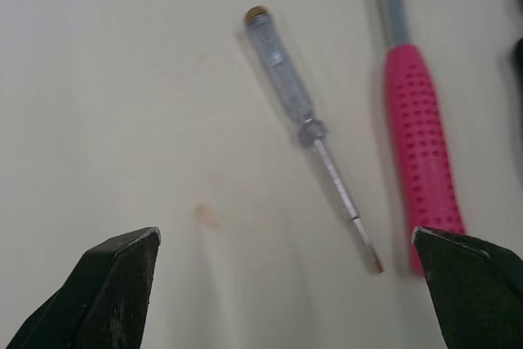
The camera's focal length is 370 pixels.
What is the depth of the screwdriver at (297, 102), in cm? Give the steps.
Real span ≈ 13.7 cm
Edge pixels: (251, 8), (379, 272)
Span in the image = √((379 − 251)² + (272 − 8)²) = 293 px
Distance from the camera = focal length × real span ÷ span in the image = 370 × 13.7 ÷ 293 = 17.3 cm
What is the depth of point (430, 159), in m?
0.152
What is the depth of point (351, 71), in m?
0.176
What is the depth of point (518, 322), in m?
0.062
